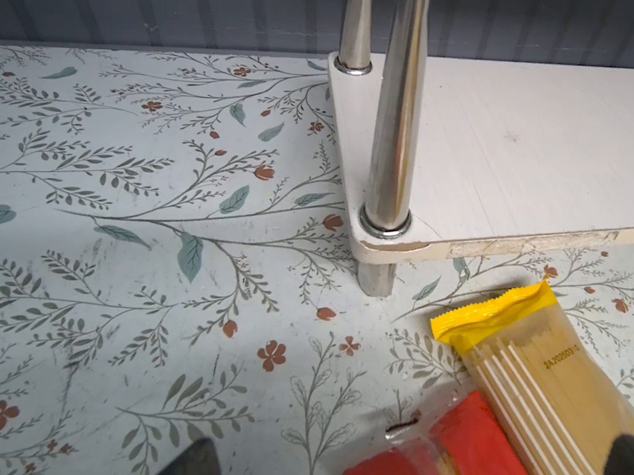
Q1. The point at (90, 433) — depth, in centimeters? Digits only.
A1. 23.0

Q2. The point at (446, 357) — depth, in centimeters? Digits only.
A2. 24.0

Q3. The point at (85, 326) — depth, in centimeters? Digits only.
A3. 26.7

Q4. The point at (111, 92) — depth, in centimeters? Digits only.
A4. 40.8

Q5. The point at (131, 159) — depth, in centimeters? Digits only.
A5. 35.4

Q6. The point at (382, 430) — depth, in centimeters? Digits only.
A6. 21.8

